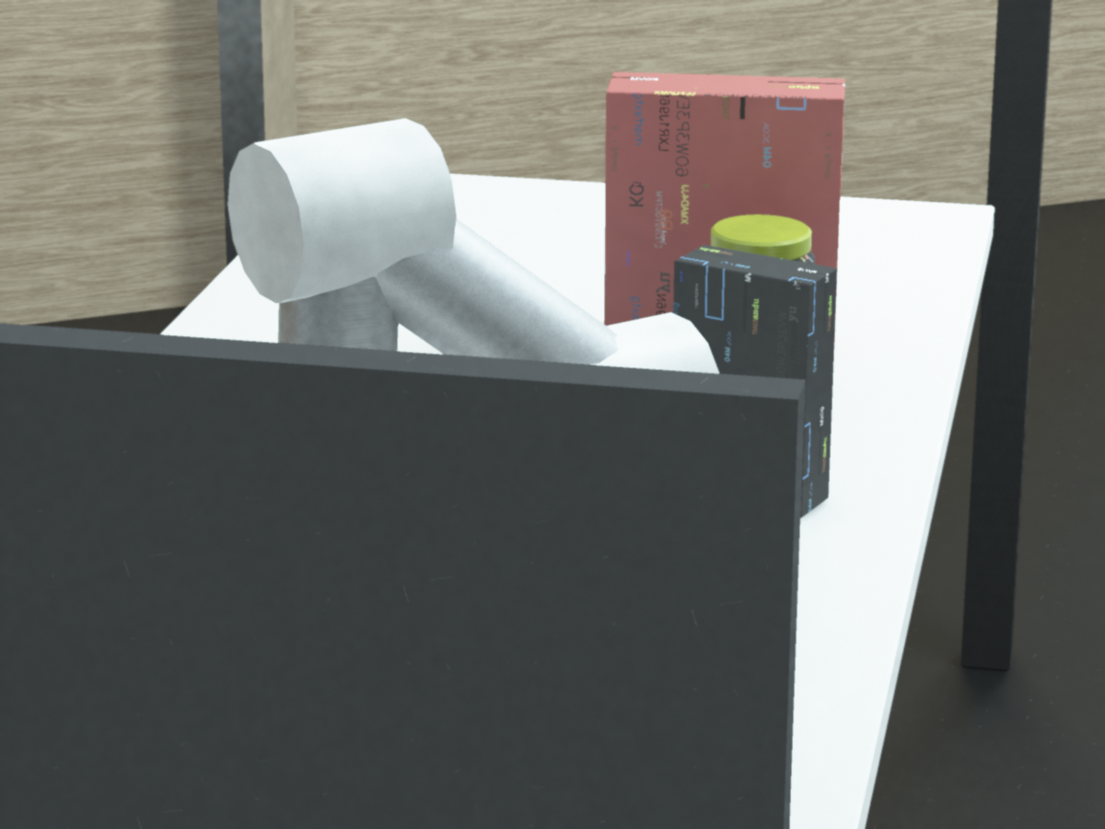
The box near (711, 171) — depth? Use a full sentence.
From the lens, the box near (711, 171) is about 2.16 metres away.
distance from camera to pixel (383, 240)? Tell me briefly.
Pixel (383, 240) is at a depth of 1.45 metres.
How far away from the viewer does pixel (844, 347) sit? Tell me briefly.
Pixel (844, 347) sits 2.24 metres from the camera.
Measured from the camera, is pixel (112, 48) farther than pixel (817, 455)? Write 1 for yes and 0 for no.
1
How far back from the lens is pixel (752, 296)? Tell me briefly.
The depth of pixel (752, 296) is 1.89 metres.
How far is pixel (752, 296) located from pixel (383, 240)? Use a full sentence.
Taking depth into account, pixel (752, 296) and pixel (383, 240) are 0.49 metres apart.
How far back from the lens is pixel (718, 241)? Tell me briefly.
The image puts pixel (718, 241) at a depth of 2.06 metres.
